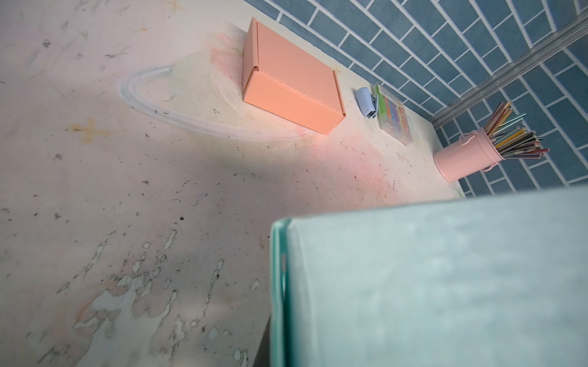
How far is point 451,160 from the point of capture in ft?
1.810

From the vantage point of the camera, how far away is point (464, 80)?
63.3cm

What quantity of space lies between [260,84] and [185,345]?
0.263 meters

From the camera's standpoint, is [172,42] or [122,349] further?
[172,42]

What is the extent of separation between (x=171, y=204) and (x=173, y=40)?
205mm

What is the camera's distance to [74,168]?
0.514ft

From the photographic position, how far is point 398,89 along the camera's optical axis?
2.092 ft

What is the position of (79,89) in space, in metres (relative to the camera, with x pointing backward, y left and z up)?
(-0.180, 0.179, 0.091)

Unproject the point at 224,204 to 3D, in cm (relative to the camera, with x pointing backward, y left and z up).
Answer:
(-20.7, 6.2, -0.4)

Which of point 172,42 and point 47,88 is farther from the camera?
point 172,42

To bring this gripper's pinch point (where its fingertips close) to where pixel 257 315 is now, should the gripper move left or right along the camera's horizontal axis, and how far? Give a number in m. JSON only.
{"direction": "left", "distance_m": 0.025}

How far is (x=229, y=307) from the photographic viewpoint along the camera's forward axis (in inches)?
6.89

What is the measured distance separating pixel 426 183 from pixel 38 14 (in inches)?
25.70

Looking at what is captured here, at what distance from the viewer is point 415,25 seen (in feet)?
1.576

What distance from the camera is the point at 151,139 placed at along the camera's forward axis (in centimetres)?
19.5

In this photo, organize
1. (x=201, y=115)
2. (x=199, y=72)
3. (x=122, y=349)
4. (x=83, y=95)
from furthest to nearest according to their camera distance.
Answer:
(x=199, y=72) > (x=201, y=115) > (x=83, y=95) > (x=122, y=349)

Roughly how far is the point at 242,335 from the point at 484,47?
32.62 inches

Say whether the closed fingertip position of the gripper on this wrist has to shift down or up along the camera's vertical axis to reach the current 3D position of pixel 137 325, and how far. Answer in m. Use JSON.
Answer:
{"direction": "down", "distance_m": 0.029}

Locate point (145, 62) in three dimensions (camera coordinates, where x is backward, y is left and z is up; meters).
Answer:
(-0.223, 0.152, 0.140)

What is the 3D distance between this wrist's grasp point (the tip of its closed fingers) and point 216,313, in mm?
100

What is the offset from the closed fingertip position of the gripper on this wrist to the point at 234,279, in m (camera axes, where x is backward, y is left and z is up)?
(-0.091, 0.045, -0.016)

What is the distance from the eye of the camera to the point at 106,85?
0.192 meters

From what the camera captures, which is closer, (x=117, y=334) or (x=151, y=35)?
(x=117, y=334)

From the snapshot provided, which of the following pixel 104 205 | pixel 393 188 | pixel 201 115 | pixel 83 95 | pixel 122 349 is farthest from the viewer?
pixel 393 188

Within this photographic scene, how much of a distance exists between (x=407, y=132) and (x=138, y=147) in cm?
54.9

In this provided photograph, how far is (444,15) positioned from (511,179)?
1.486ft

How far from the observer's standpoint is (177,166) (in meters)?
0.197
